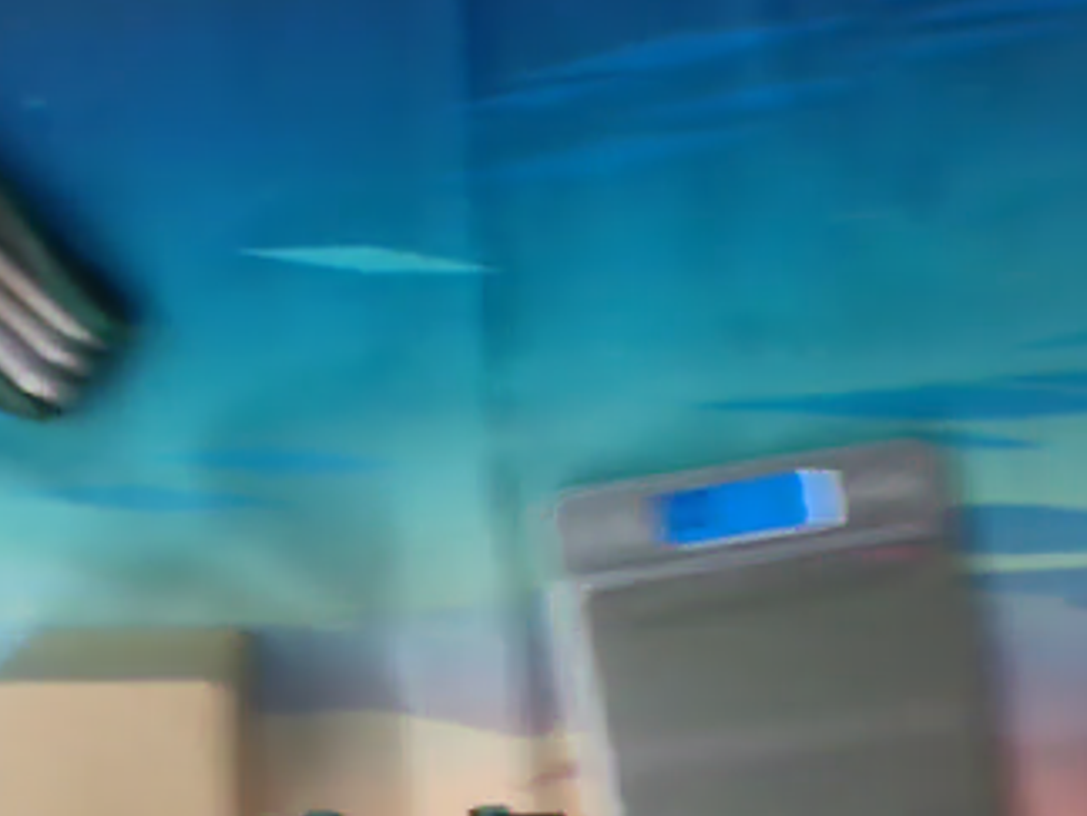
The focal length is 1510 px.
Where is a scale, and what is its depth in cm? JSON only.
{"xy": [773, 656], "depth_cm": 39.9}
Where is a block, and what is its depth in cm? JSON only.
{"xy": [109, 716], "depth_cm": 34.9}
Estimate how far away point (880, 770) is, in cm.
40.3
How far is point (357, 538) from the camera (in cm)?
40.4
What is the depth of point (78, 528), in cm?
40.3
